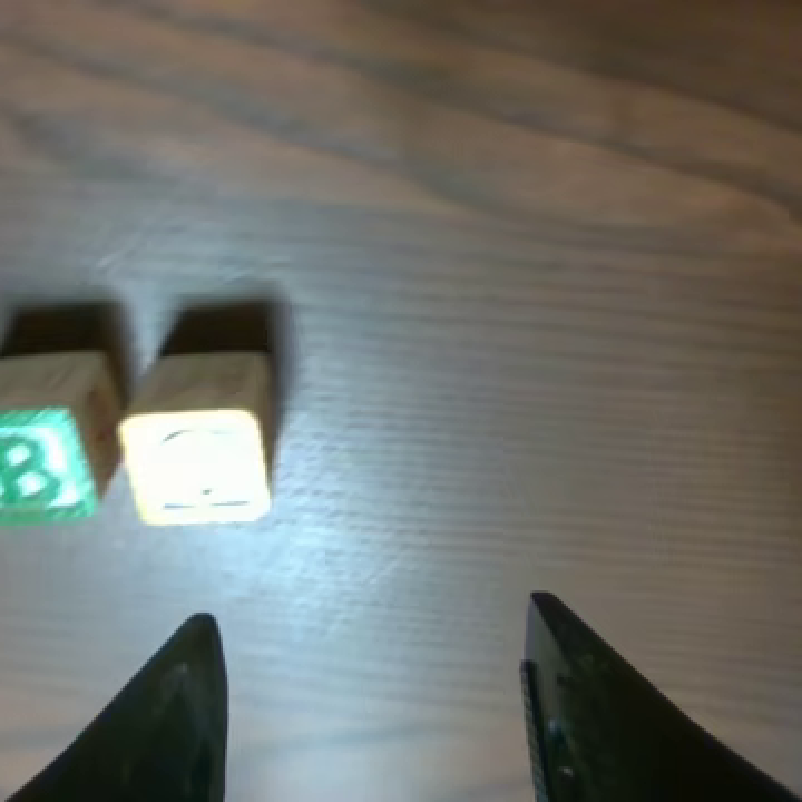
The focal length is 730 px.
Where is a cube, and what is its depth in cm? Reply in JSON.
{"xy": [27, 426], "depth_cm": 15.9}
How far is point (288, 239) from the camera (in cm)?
17.1
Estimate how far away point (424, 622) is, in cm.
22.9
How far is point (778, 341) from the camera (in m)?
0.184
